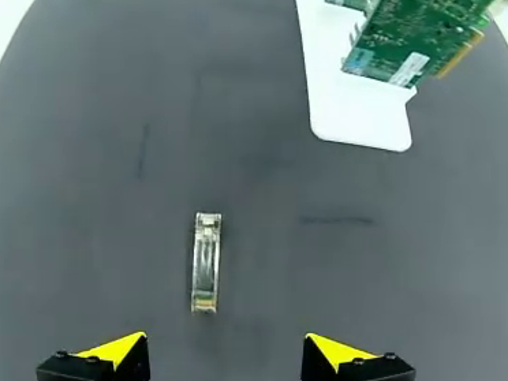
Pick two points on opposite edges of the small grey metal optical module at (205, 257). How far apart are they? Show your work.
Real size ≈ 5.7 cm
Endpoints: (203, 312), (208, 214)
Size in pixels = √((208 - 203)² + (312 - 214)²) = 98 px
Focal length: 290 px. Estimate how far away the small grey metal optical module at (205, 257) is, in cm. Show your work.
Depth = focal length · real size / size in pixels = 290 · 5.7 / 98 = 16.9 cm
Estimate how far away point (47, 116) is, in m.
0.178
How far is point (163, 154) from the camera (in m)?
0.176
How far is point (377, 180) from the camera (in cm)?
17.9
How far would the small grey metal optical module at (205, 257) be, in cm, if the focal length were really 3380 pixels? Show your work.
Depth = focal length · real size / size in pixels = 3380 · 5.7 / 98 = 196.6 cm
